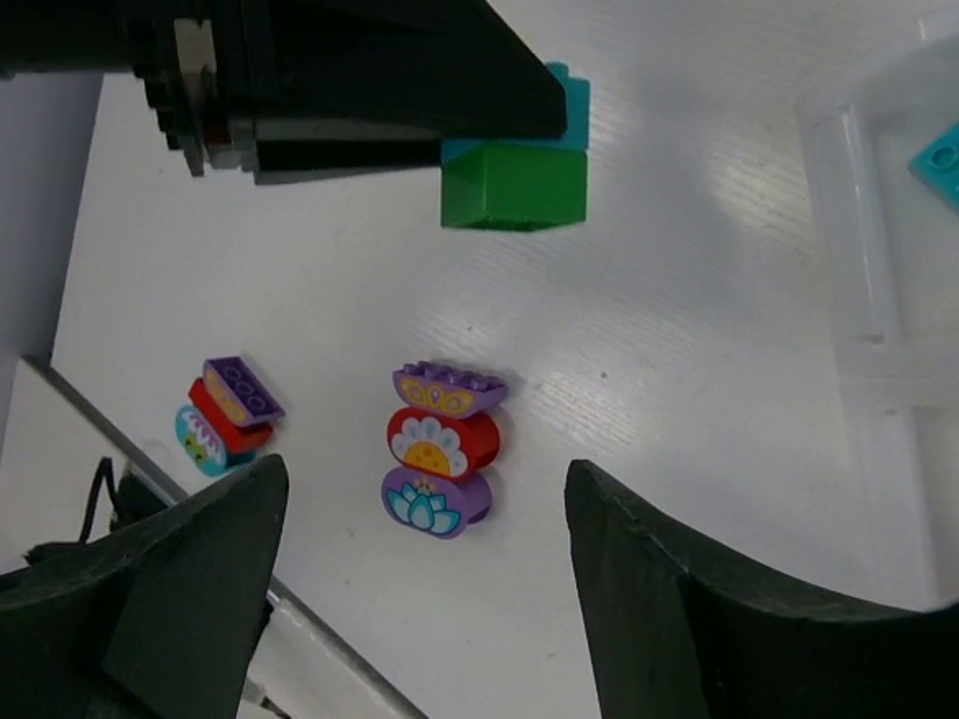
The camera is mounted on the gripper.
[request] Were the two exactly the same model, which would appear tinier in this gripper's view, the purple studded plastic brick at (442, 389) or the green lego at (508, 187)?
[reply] the purple studded plastic brick
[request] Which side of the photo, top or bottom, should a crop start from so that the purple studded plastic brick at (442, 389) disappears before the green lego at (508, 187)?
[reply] bottom
